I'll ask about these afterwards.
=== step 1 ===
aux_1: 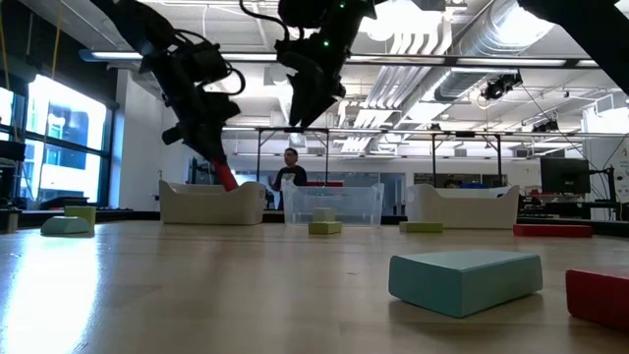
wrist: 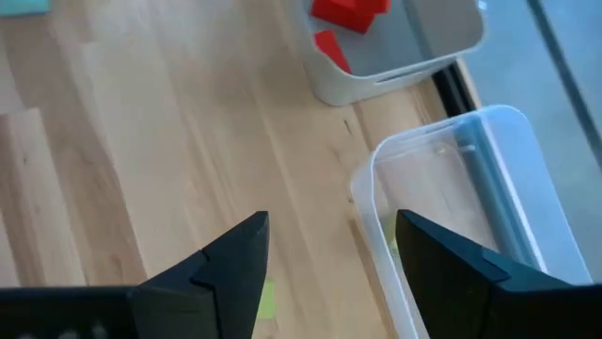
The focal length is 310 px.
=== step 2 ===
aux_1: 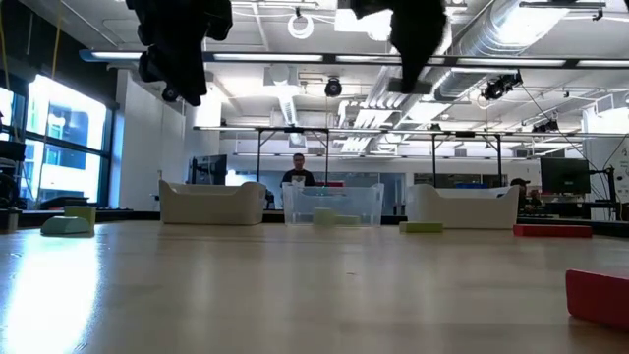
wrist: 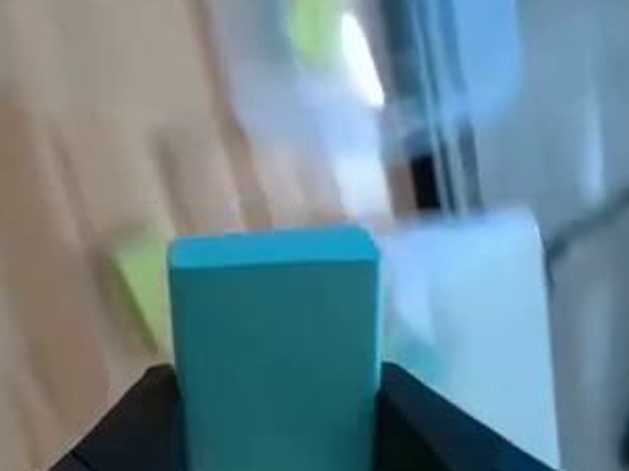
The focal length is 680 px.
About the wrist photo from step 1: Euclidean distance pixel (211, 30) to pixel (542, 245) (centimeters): 39.3
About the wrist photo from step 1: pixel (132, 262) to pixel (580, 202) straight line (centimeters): 173.4
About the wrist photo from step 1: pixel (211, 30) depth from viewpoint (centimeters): 29.4
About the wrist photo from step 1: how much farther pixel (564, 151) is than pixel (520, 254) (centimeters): 104.5
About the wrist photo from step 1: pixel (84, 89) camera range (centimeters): 26.7
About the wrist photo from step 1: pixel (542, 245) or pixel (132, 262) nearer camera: pixel (132, 262)
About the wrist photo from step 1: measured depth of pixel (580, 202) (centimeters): 133.2
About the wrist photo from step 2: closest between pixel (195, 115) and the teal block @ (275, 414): teal block @ (275, 414)
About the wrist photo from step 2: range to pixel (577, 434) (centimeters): 269.2
